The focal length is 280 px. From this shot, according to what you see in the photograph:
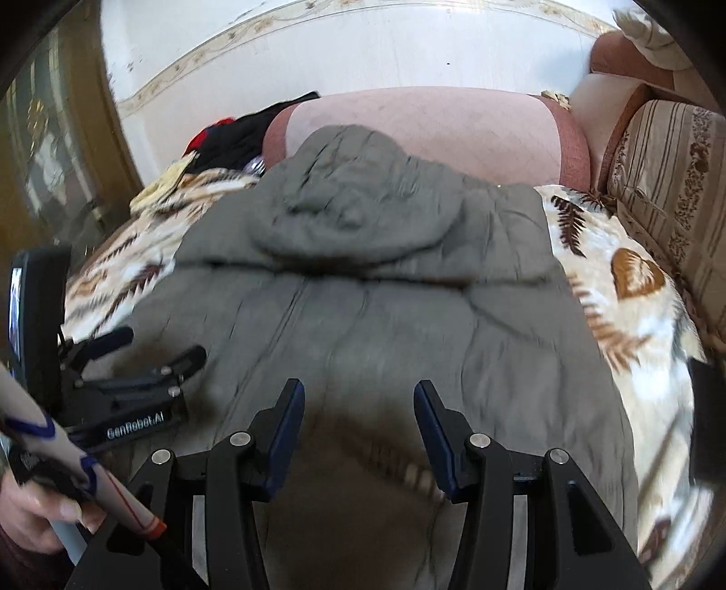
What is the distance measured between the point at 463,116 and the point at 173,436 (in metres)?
0.684

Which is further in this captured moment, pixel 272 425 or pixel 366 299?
pixel 366 299

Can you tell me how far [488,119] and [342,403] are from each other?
0.602 metres

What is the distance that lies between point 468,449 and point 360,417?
10.5 cm

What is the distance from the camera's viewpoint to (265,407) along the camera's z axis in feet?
0.579

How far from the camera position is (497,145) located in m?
0.449

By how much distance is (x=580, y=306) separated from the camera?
197 mm

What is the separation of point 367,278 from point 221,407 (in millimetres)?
170

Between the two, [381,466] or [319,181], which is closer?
[381,466]

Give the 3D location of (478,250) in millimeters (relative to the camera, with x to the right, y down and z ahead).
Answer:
(108, -57, 231)

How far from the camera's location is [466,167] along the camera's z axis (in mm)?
498

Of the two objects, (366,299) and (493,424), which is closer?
(493,424)

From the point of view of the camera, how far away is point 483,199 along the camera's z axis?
0.289m

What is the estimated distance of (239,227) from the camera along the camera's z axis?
0.311m

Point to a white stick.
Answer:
(67,454)

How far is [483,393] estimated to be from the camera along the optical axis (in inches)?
6.45

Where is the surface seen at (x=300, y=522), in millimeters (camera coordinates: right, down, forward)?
(-33, 117, 121)

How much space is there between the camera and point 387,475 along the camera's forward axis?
0.456 feet
